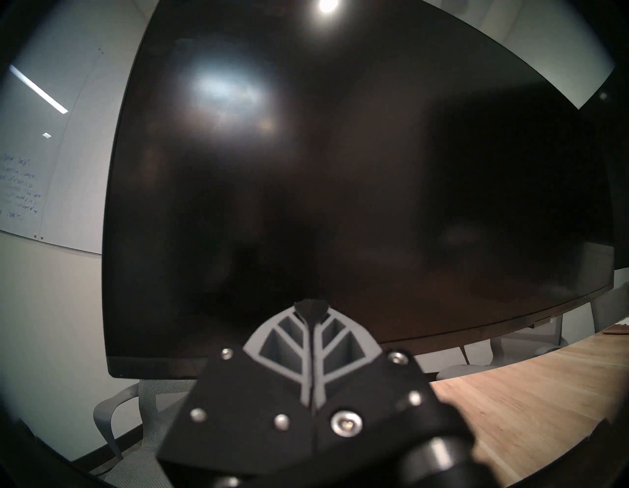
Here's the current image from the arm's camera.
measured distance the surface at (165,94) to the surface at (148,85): 14 millimeters
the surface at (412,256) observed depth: 178 millimeters
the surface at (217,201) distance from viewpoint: 144 millimeters
